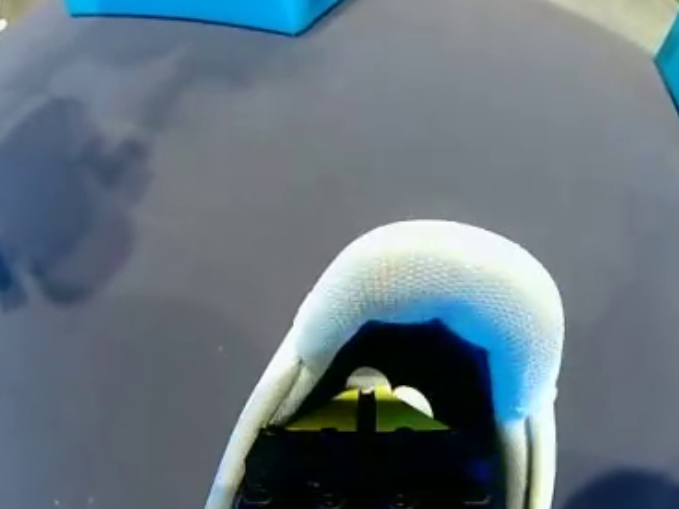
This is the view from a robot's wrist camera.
Prompt: closer to camera: the point at x=392, y=8 or the point at x=606, y=358?
Response: point at x=606, y=358

Prompt: closer to camera: the point at x=323, y=35 or the point at x=128, y=497?
Response: point at x=128, y=497

Prompt: closer to camera: the point at x=604, y=163 or the point at x=200, y=476?
Response: point at x=200, y=476

Prompt: Please tell me the depth of the point at x=102, y=13 as seen from the camera. Use centimeters.
Response: 33.5

Prompt: Estimate how far the point at x=200, y=476 lies from the point at x=392, y=8 in the physical scene. Use centimeters.
Response: 41.0

